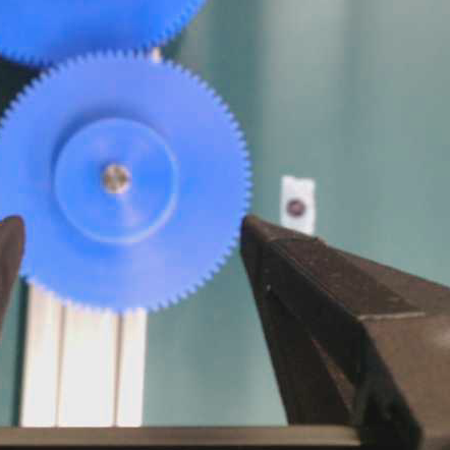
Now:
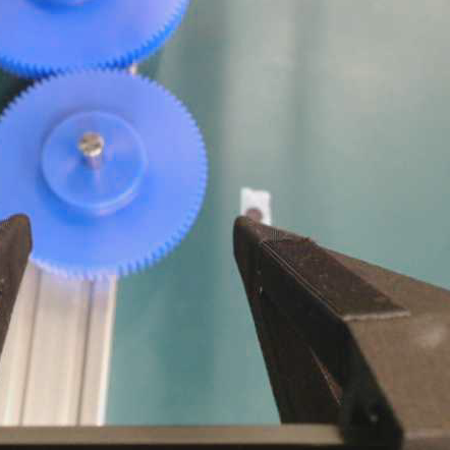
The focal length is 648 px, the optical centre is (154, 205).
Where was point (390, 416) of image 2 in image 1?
on the gripper
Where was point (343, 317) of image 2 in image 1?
on the gripper
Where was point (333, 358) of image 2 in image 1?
on the gripper
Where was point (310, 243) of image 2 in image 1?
on the gripper
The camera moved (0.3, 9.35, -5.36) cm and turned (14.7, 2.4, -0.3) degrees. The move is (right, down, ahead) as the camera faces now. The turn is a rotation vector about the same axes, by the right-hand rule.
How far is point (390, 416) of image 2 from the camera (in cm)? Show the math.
Same point in image 1: it moves with the camera, so can't triangulate
Depth ~ 8.9 cm
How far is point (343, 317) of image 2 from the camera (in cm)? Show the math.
Same point in image 1: it moves with the camera, so can't triangulate
Depth ~ 10.1 cm
